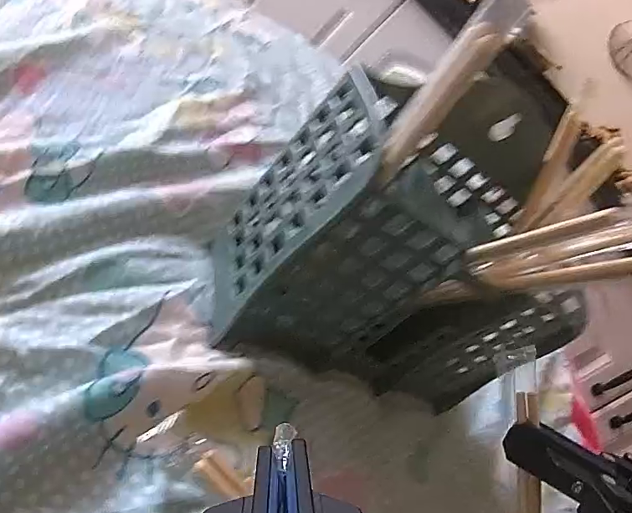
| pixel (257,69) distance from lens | 465 mm |
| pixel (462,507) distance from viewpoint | 282 mm |
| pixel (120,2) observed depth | 387 mm |
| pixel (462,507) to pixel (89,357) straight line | 235 mm |
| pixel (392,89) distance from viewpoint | 237 mm |
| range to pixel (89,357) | 183 mm |
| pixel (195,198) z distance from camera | 281 mm |
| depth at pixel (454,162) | 272 mm |
